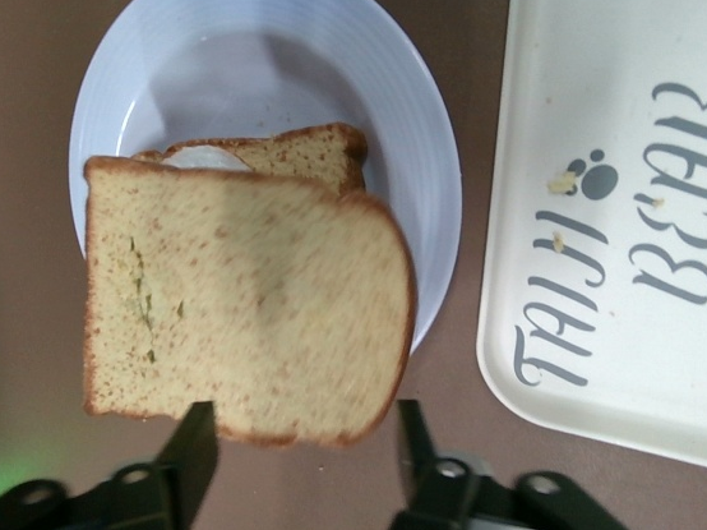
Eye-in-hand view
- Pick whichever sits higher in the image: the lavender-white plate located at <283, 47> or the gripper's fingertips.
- In the image, the lavender-white plate located at <283, 47> appears higher than the gripper's fingertips.
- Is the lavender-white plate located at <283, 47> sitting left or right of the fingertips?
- Left, I think.
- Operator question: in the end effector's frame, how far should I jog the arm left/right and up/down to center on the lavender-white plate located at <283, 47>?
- It's 1.3cm to the left and 13.9cm up.
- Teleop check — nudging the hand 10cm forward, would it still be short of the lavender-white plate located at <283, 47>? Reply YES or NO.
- NO
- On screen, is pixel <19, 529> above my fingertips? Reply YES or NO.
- NO.
